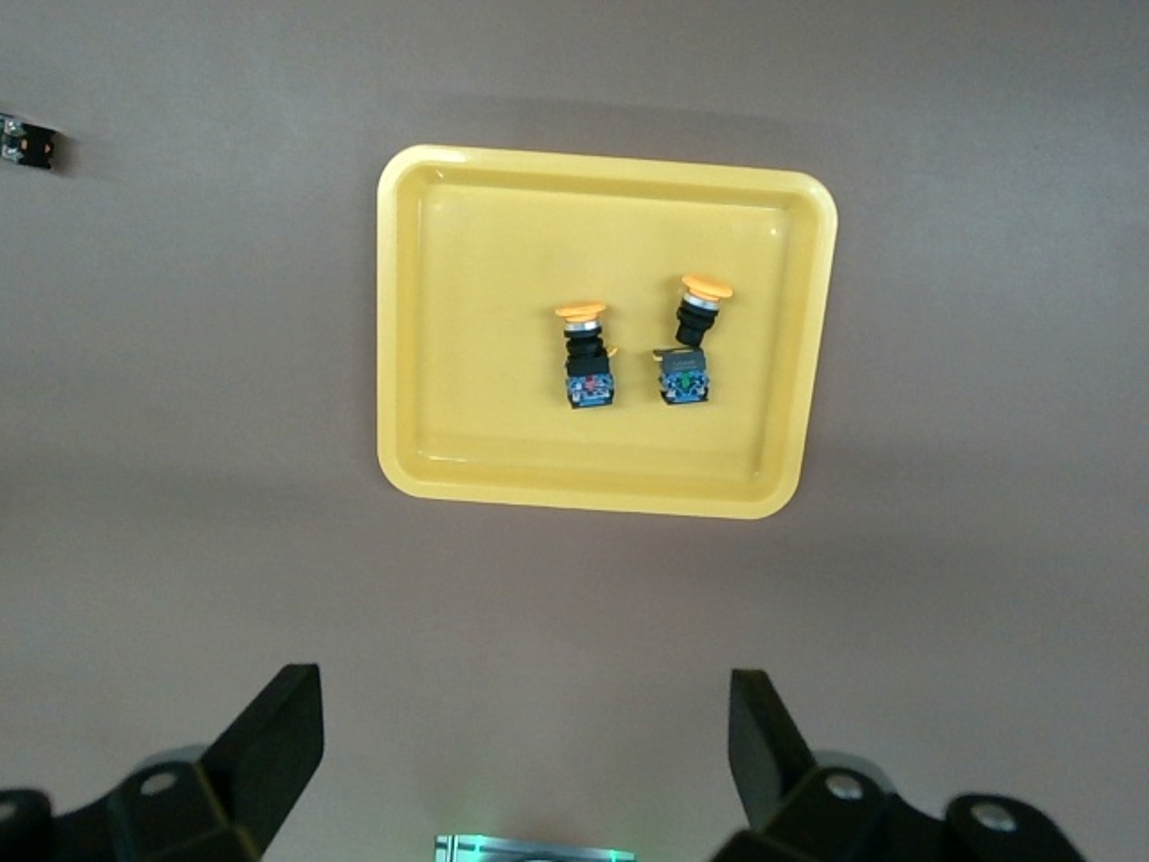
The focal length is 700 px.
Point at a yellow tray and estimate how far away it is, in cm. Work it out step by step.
Pixel: (496, 237)
Endpoints: (378, 318), (817, 347)
Apparent size = √((817 − 378)² + (347 − 318)²) = 440 px
Physical size ≈ 33.0 cm
Depth = focal length × physical size / apparent size = 700 × 33.0 / 440 = 52.5 cm
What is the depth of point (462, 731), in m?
0.638
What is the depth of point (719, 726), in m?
0.633
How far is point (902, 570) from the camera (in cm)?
59.3
